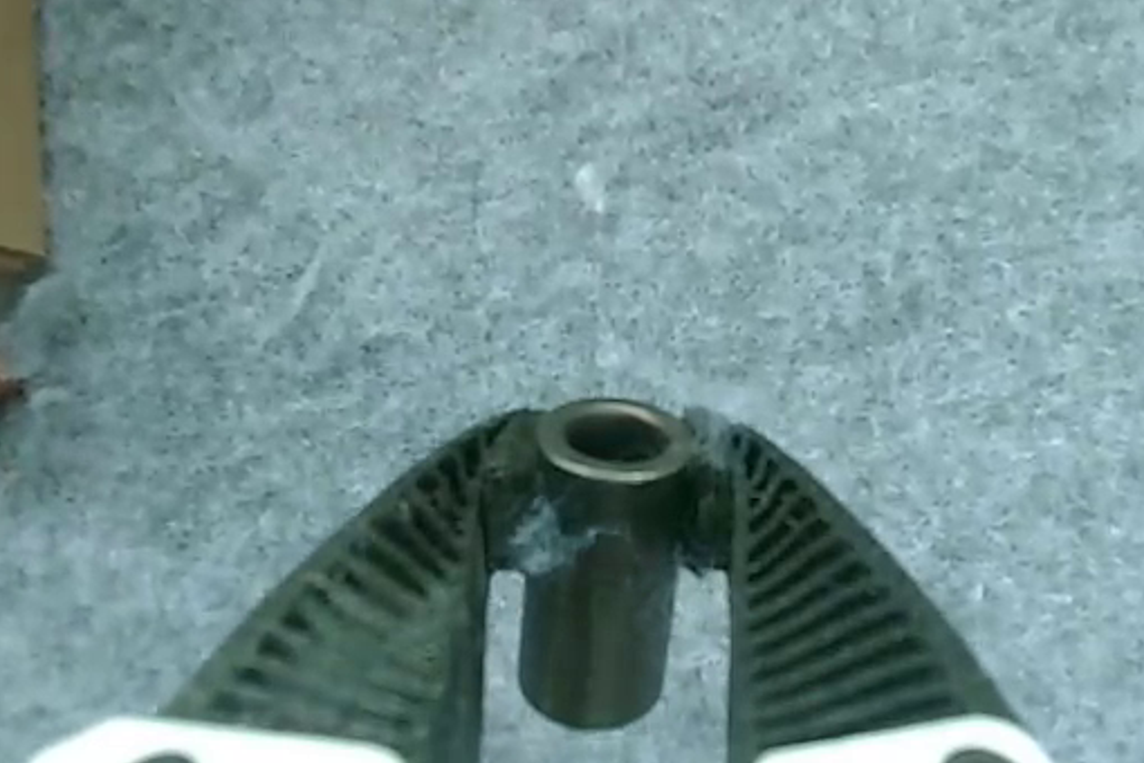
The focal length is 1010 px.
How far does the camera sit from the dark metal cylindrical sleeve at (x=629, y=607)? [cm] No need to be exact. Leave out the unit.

11

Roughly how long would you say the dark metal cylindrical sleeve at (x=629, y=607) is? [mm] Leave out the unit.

38

